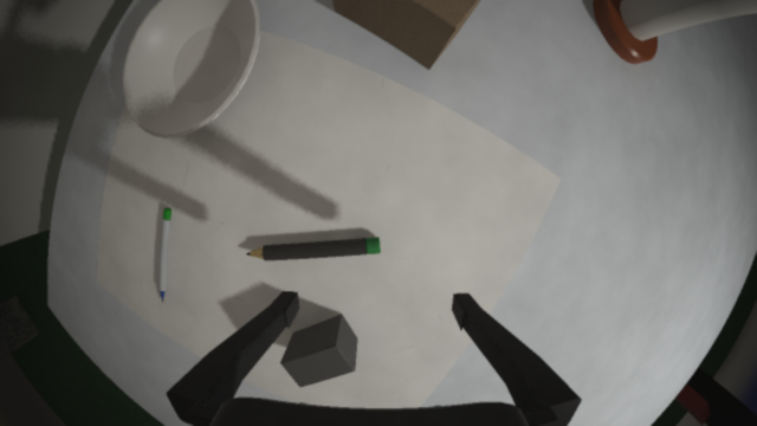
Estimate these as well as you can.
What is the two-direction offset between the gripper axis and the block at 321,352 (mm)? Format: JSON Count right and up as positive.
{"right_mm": -39, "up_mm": -50}
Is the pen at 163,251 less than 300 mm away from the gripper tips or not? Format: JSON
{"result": true}
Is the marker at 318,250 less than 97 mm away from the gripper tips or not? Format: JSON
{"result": true}
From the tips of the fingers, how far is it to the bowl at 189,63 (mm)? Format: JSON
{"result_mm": 240}
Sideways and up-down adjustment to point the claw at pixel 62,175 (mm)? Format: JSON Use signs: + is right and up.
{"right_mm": -390, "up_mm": 90}
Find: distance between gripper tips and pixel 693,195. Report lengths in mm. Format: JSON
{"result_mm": 430}
